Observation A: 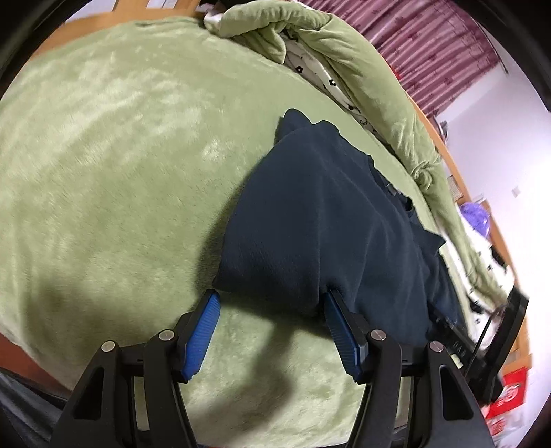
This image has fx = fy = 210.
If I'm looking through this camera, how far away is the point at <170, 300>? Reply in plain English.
Roughly 99 mm from the viewpoint.
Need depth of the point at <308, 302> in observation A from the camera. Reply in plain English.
It's 114 mm away.
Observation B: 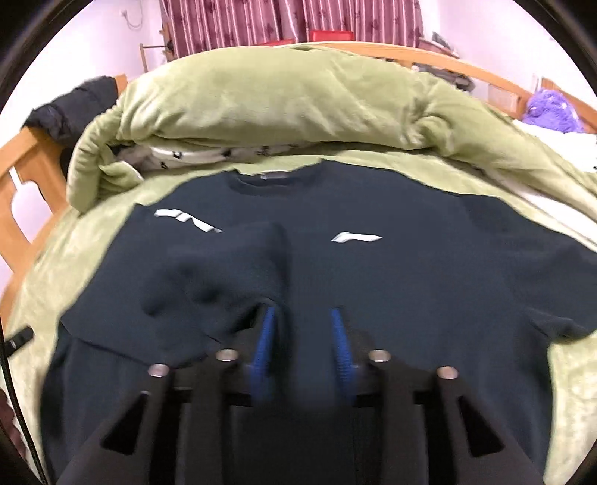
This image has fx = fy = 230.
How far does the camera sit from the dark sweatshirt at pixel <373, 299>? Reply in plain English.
Looks like 188 mm.
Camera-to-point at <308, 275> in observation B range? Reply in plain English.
Looks like 212 mm.
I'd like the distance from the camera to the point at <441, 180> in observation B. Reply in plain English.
315 mm or so.
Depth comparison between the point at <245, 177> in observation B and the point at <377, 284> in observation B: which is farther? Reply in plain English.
The point at <245, 177> in observation B is the farther one.
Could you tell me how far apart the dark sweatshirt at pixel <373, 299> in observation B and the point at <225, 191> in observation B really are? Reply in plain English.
Looks like 265 mm.
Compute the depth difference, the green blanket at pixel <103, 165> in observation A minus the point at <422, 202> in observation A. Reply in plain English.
About -526 mm.
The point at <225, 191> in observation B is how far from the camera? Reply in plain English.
Depth: 329 mm.
